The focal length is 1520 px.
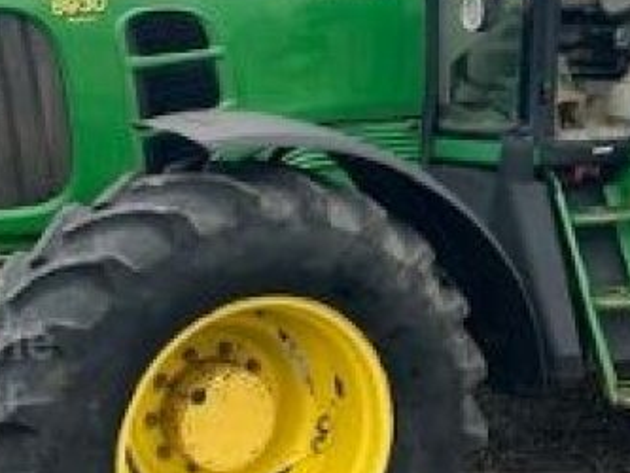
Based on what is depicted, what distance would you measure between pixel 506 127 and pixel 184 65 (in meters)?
0.95

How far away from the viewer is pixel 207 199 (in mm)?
3486

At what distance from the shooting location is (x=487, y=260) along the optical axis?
4.03 m

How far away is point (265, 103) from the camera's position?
4.22 m

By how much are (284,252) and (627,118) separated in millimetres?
1486

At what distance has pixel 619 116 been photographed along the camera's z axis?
4560 millimetres

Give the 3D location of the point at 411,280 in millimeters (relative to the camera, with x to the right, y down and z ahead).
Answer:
(232, 107, 3657)

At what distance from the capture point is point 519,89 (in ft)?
14.3

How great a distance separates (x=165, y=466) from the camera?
3721 millimetres

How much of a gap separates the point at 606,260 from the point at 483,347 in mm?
480

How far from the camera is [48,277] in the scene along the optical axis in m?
3.36

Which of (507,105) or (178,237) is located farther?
(507,105)

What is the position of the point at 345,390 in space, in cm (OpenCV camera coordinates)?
(8, 38, 377)

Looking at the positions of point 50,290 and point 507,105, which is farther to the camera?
point 507,105

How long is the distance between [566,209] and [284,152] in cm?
99

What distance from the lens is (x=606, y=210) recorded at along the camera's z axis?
14.6 feet

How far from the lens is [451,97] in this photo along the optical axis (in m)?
4.50

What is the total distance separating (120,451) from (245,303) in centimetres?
43

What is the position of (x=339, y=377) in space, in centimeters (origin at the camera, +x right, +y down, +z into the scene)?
(6, 35, 376)

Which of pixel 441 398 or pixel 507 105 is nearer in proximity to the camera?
pixel 441 398

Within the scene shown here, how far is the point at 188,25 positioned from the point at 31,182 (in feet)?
1.96
